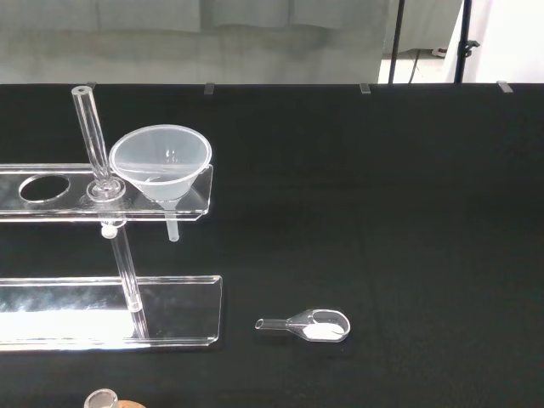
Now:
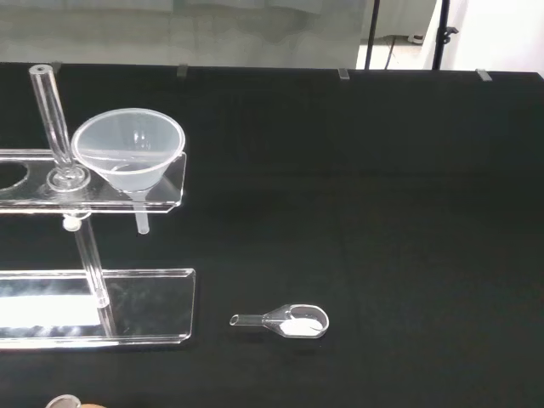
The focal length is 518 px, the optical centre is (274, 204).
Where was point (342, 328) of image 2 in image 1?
[362, 332]
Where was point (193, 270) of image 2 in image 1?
[220, 277]
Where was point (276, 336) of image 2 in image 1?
[300, 339]
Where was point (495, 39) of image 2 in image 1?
[517, 51]
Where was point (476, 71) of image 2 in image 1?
[497, 84]
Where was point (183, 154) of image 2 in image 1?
[210, 166]
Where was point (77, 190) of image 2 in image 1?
[114, 201]
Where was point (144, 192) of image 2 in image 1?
[174, 202]
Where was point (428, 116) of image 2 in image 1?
[449, 128]
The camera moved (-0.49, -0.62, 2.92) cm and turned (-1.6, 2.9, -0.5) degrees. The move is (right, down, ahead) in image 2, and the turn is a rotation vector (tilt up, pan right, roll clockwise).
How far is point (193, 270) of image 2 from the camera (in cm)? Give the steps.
Match in image 1: (220, 277)
Lens distortion: small
With the camera's turn undone = (220, 277) rotated by (1.6, -2.9, 0.5) degrees = (193, 262)
Shift in y = 262 - 270 = -8 px, too small to triangulate
Estimated depth ≈ 62.2 cm
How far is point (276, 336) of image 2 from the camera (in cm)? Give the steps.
Match in image 1: (300, 339)
Lens distortion: small
With the camera's turn undone = (300, 339) rotated by (1.6, -2.9, 0.5) degrees = (273, 324)
Shift in y = 324 - 336 = -12 px
Pixels from centre = 324 - 204 = 120 px
Depth = (focal length · move down - pixels from centre · move ahead) / shift = (518 · (-0.62) - 120 · 2.92) / (-12) = (-321.16 - 350.4) / (-12) = -671.56 / (-12) = 56.0 cm
